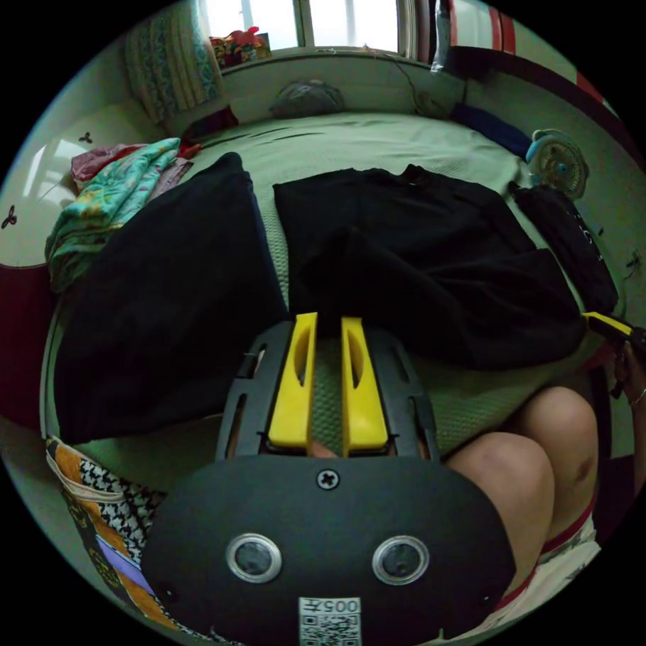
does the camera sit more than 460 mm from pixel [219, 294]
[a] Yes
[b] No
[b] No

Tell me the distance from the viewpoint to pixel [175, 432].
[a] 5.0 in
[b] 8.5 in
[b] 8.5 in

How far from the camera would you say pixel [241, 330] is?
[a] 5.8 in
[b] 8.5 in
[b] 8.5 in

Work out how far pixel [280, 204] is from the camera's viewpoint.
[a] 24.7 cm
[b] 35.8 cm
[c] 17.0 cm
[b] 35.8 cm

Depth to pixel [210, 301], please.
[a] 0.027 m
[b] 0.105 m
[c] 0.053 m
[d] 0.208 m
[d] 0.208 m

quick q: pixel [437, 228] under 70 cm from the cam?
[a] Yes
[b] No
[a] Yes

